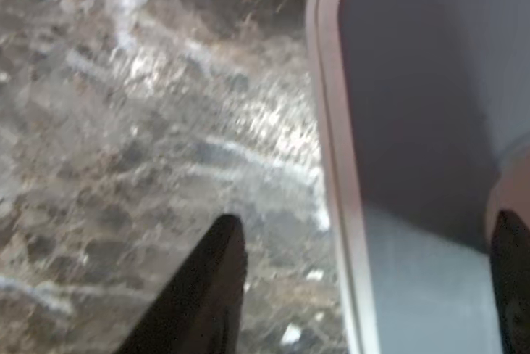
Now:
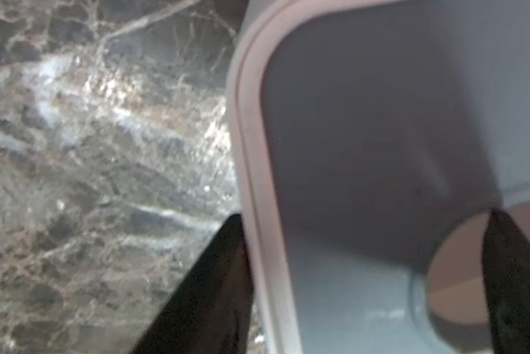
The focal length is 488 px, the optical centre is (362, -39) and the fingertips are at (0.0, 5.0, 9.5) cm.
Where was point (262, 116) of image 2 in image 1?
[339, 34]
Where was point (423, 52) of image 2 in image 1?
out of view
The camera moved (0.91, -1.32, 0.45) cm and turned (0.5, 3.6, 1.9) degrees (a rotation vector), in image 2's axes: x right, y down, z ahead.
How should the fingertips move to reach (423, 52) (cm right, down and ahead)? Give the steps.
In image 1: out of view, so can't triangulate
Estimated depth ≈ 8.2 cm
Right of the camera = (x − centre x) × depth / focal length = (423 − 362) × 8.2 / 488 = 1.0 cm
Down from the camera = (y − centre y) × depth / focal length = (52 − (-39)) × 8.2 / 488 = 1.5 cm
Offset = (right, down, depth) − fingertips = (1.0, 1.5, 8.2) − (0.0, 5.0, 9.5) = (1.0, -3.5, -1.3) cm
Is that point where the fingertips would close? no
